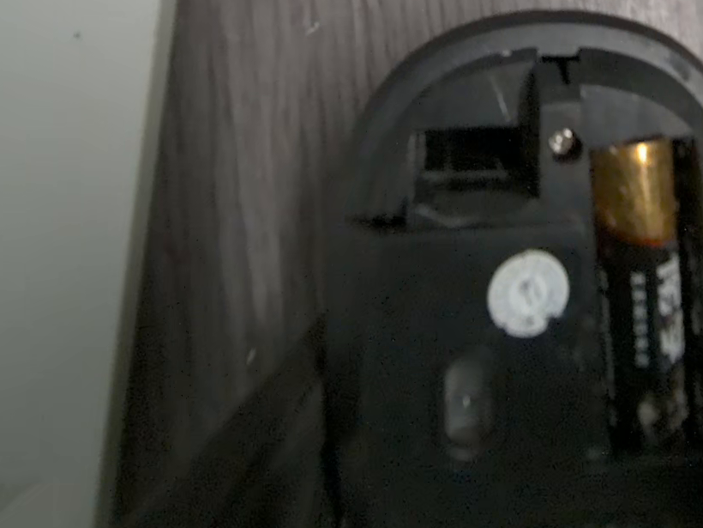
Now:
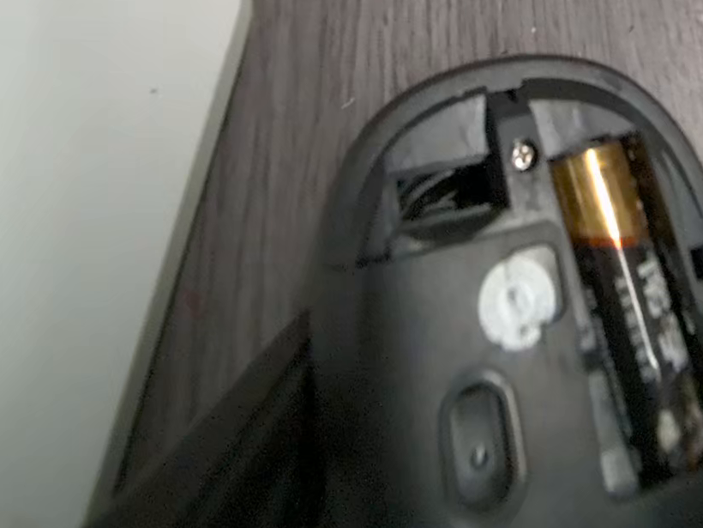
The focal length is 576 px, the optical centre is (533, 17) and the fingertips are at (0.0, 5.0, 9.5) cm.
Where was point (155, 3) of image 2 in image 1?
out of view
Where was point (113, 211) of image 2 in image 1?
[51, 178]
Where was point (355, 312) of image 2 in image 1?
[362, 276]
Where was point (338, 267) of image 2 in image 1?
[347, 221]
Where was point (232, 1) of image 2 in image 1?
out of view
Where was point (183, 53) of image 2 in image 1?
out of view
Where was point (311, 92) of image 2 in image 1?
[268, 17]
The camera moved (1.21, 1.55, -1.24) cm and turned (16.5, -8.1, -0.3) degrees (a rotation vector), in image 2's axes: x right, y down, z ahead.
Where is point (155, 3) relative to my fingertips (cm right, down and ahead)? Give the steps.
In image 1: out of view, so can't triangulate
Estimated depth ~ 11.2 cm
Right of the camera = (x - centre x) * depth / focal length = (155 - 533) * 11.2 / 576 = -7.3 cm
Down from the camera = (y - centre y) * depth / focal length = (3 - 17) * 11.2 / 576 = -0.3 cm
From the fingertips = (right, down, depth) - fingertips = (-7.3, -0.3, 11.2) - (0.0, 5.0, 9.5) = (-7.3, -5.3, 1.7) cm
Would closing now pinch that exact spot? no
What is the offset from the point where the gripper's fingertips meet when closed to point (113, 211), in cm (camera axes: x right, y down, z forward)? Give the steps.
In image 1: (51, 178)
Lens distortion: small
With the camera's turn undone = (51, 178) rotated by (-16.5, 8.1, 0.3) degrees = (126, 346)
Shift in y = 346 - 211 = 135 px
Pixels from centre = 346 - 17 = 329 px
Depth = (focal length * move down - pixels from centre * move ahead) / shift = (576 * 1.55 - 329 * (-1.24)) / 135 = (892.8 - (-407.96)) / 135 = 1300.76 / 135 = 9.6 cm
Right of the camera = (x - centre x) * depth / focal length = (113 - 533) * 9.6 / 576 = -7.0 cm
Down from the camera = (y - centre y) * depth / focal length = (211 - 17) * 9.6 / 576 = 3.2 cm
From the fingertips = (right, down, depth) - fingertips = (-7.0, 3.2, 9.6) - (0.0, 5.0, 9.5) = (-7.0, -1.8, 0.1) cm
Would closing now pinch that exact spot? no
